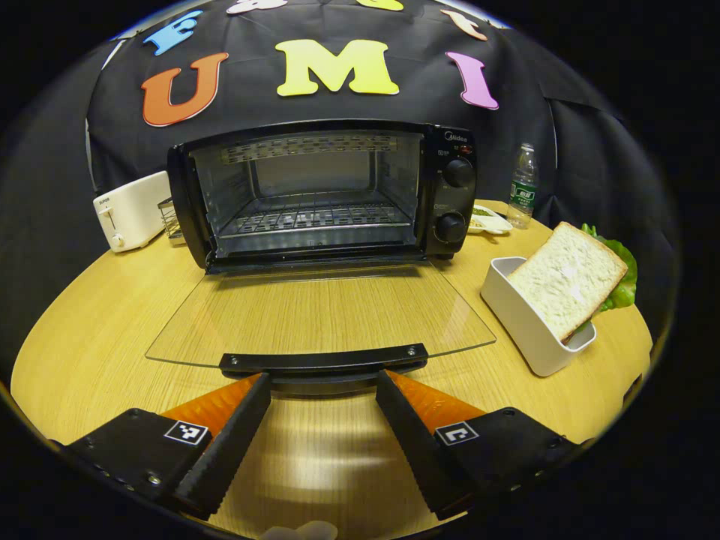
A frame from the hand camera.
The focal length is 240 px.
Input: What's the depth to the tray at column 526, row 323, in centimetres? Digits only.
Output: 17
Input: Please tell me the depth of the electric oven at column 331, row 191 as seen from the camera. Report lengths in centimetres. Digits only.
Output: 42
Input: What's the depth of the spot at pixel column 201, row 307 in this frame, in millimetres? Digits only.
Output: 222
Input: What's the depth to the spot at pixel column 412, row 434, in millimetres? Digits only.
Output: 81
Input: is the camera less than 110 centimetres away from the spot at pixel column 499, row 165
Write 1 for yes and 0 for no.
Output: 1
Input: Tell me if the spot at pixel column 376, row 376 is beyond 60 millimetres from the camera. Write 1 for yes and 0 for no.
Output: 1
